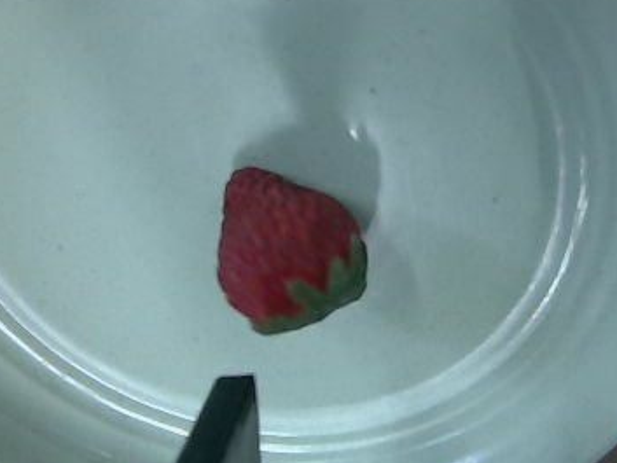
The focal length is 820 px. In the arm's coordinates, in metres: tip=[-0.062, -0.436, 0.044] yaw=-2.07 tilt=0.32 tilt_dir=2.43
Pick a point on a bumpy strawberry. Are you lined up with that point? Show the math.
Bumpy strawberry: at (289, 247)
Going straight down, the gripper lands at: (458, 287)
Gap right in the image: about -0.036 m
Gap up in the image: about 0.022 m
Image right, in the arm's axes = (cos(yaw), sin(yaw)) = (cos(-2.07), sin(-2.07)) = (-0.479, -0.878)
Image up, in the arm's axes = (-sin(yaw), cos(yaw)) = (0.878, -0.479)
Move = gap right * image right + gap up * image up = -0.036 * (-0.479, -0.878) + 0.022 * (0.878, -0.479) = (0.037, 0.021) m
Target = tip + move = (-0.062, -0.436) + (0.037, 0.021) = (-0.025, -0.415) m
Distance to move = sqrt(0.037^2 + 0.021^2) = 0.043 m
Lined up (within 0.02 m)? 0.043 >= 0.02, so no
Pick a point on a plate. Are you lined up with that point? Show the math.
Plate: at (98, 2)
Going straight down, the gripper lands at: (458, 287)
Gap right in the image: about -0.073 m
Gap up in the image: about 0.069 m
Image right, in the arm's axes = (cos(yaw), sin(yaw)) = (cos(-2.07), sin(-2.07)) = (-0.479, -0.878)
Image up, in the arm's axes = (-sin(yaw), cos(yaw)) = (0.878, -0.479)
Move = gap right * image right + gap up * image up = -0.073 * (-0.479, -0.878) + 0.069 * (0.878, -0.479) = (0.096, 0.031) m
Target = tip + move = (-0.062, -0.436) + (0.096, 0.031) = (0.034, -0.405) m
Distance to move = sqrt(0.096^2 + 0.031^2) = 0.101 m
Lined up (within 0.02 m)? 0.101 >= 0.02, so no
